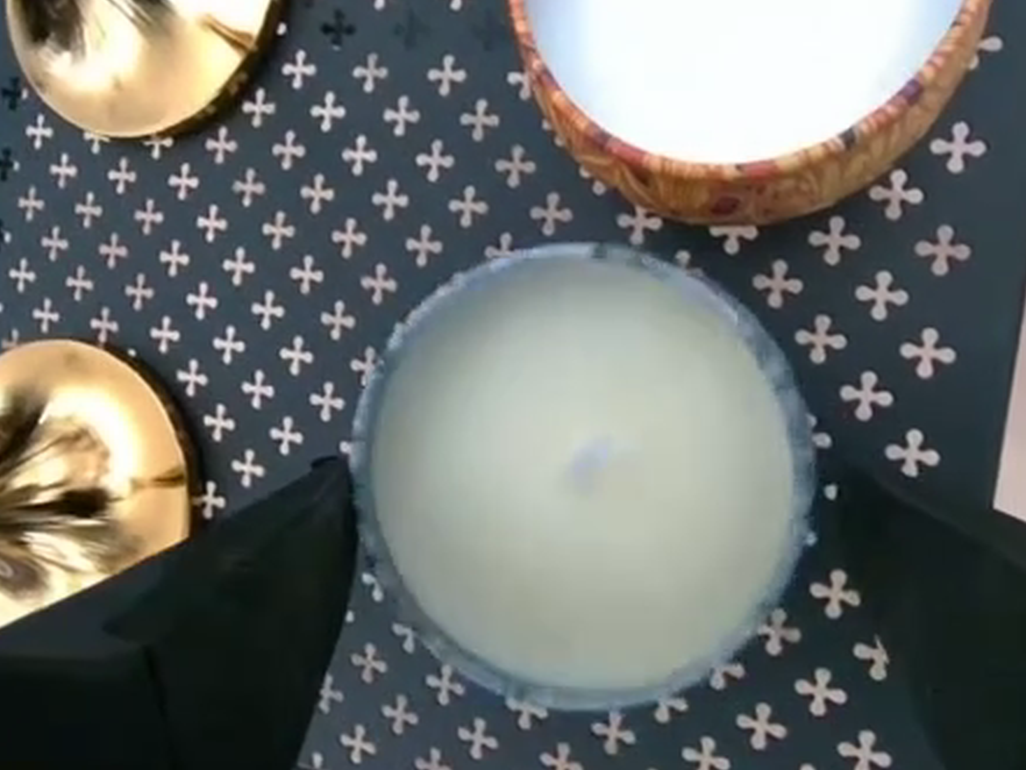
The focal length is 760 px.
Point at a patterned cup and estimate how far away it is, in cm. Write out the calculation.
Location: (736, 129)
Opposite edges: (529, 83), (957, 83)
Apparent span = 957 − 529 = 428 px
Physical span ≈ 5.3 cm
Distance = focal length × physical span / apparent span = 760 × 5.3 / 428 = 9.4 cm
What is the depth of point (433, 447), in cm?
9.7
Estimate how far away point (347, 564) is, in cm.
9.9
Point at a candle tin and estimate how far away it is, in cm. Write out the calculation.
Location: (545, 696)
Opposite edges: (553, 244), (615, 708)
Apparent span = √((615 − 553)² + (708 − 244)²) = 468 px
Physical span ≈ 5.8 cm
Distance = focal length × physical span / apparent span = 760 × 5.8 / 468 = 9.4 cm
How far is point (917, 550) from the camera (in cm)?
8.7
